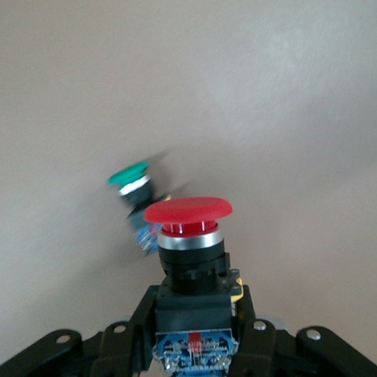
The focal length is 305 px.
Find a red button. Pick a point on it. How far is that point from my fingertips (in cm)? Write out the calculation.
Where the fingertips would meet: at (197, 300), depth ~ 16.4 cm
Red button: at (189, 213), depth ~ 13.3 cm
Ahead = object depth - fingertip depth = 13.3 - 16.4 = -3.1 cm
Right of the fingertips ~ -0.1 cm
Down from the fingertips ~ -5.0 cm
Straight-line distance = sqrt(ahead**2 + right**2 + down**2) = sqrt((-3.1)**2 + (-0.1)**2 + (-5.0)**2) = 5.9 cm
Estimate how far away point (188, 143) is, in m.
0.289
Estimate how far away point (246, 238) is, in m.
0.307
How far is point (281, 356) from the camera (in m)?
0.105
